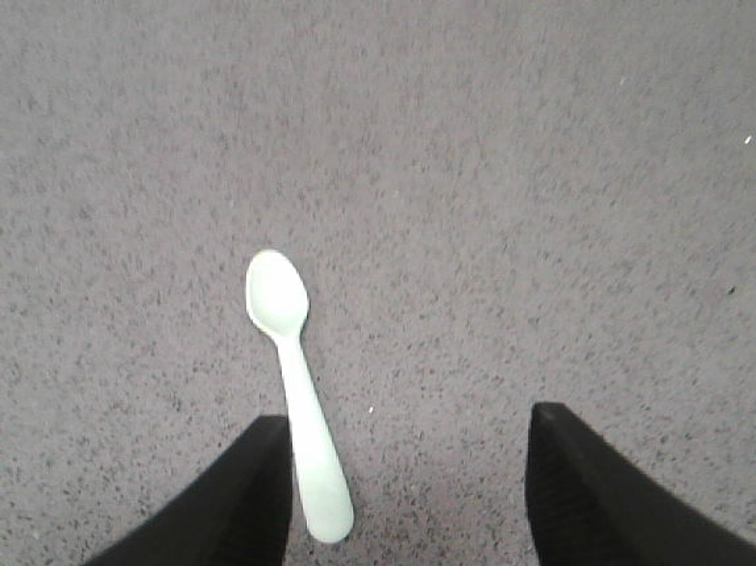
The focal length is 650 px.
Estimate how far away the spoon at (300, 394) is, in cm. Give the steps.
Real span ≈ 16.6 cm
Edges: (264, 251), (337, 541)
Apparent span = √((337 - 264)² + (541 - 251)²) = 299 px
Depth = focal length · real span / apparent span = 650 · 16.6 / 299 = 36.1 cm
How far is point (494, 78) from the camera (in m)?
0.478
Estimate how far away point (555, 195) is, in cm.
41.6
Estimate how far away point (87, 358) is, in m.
0.328
